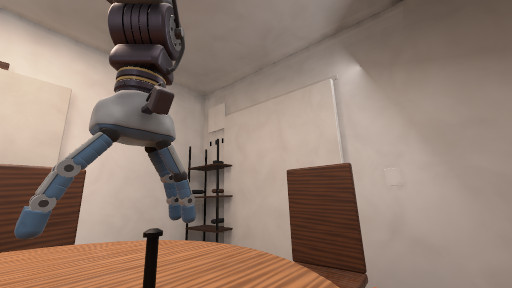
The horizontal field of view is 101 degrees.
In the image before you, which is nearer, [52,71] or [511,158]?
[511,158]

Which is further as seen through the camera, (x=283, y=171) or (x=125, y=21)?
(x=283, y=171)

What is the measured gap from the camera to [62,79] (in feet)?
7.378

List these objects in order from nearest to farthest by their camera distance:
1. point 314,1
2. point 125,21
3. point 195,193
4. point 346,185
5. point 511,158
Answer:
point 125,21 → point 346,185 → point 511,158 → point 314,1 → point 195,193

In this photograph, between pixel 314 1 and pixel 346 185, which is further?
pixel 314 1

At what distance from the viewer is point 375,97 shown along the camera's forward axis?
2.055 m

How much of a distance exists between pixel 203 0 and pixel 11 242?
2.143 metres

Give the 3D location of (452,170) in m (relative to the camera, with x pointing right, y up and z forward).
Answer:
(1.520, -0.205, 1.629)

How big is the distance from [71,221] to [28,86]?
1.781 meters

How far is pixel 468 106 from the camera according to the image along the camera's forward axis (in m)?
1.634

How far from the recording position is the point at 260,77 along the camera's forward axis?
9.997ft

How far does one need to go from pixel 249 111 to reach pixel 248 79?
573 mm

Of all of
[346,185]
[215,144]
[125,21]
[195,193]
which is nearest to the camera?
[125,21]

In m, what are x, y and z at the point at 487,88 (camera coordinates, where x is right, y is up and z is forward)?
(1.744, 0.418, 1.586)

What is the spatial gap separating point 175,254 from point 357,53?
2453 millimetres

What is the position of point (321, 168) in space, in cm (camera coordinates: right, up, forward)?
(42.0, -15.7, 135.0)

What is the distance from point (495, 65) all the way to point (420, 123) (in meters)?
0.610

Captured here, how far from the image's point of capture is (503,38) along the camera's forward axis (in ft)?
5.178

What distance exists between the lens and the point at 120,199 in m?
2.481

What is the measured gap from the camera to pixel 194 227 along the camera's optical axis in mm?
2940

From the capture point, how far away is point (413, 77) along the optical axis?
6.198ft

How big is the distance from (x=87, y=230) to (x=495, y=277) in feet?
11.324

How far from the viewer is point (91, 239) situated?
7.244 ft
